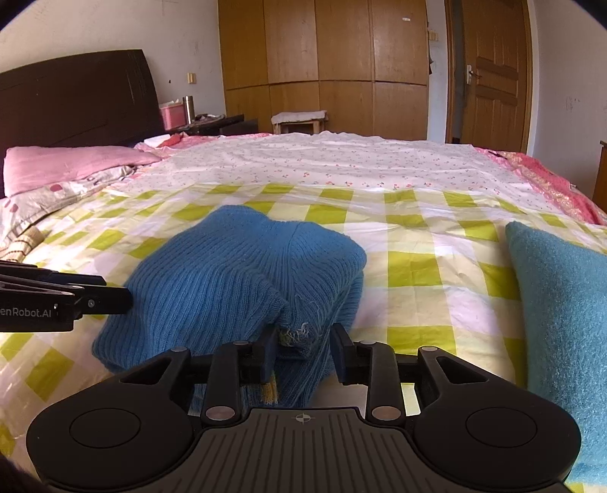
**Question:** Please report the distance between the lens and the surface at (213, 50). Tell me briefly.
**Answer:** Estimated at 1.784 m.

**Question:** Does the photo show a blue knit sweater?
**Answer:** yes

